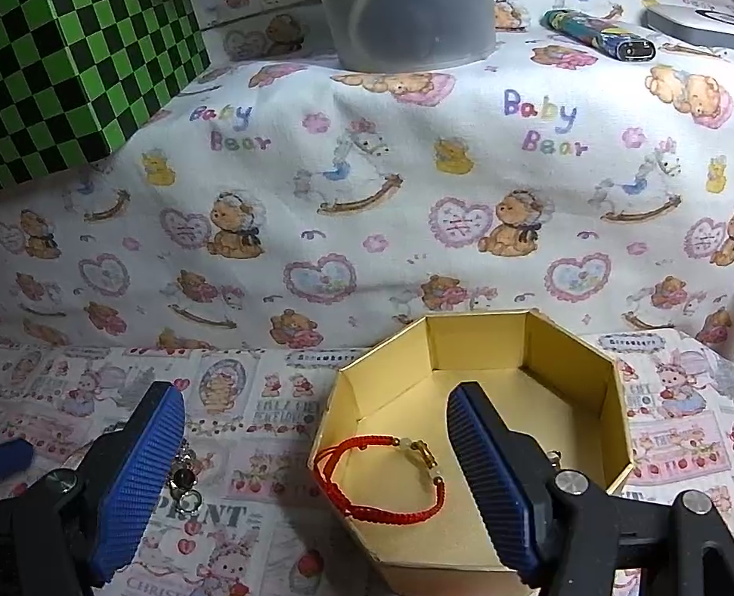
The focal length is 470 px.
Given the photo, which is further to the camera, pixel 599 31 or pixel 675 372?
pixel 675 372

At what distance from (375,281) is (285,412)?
8.1 cm

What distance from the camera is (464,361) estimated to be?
9.04 inches

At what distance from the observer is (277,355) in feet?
0.853

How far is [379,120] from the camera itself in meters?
0.173

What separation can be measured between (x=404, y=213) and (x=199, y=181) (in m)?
0.094

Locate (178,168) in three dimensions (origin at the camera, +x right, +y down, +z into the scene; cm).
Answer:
(-8.5, -5.8, 19.1)

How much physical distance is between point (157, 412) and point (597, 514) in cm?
9.4

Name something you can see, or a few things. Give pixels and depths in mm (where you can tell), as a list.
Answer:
- bear-print cloth (392, 210): 204 mm
- red cord bracelet (384, 474)
- green checkered box (29, 44): 128 mm
- gold octagonal box (476, 572): 122 mm

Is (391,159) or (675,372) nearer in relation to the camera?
(391,159)

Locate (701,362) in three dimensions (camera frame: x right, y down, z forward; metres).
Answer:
(0.189, 0.039, 0.210)

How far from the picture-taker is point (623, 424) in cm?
14.7

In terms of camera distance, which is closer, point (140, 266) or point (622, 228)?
point (622, 228)

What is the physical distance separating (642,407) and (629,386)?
1.4 cm

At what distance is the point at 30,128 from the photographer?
15.5 centimetres

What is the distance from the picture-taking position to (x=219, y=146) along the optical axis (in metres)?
0.185

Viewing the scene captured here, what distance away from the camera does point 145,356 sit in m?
0.272

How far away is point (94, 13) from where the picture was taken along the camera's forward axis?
5.67 inches
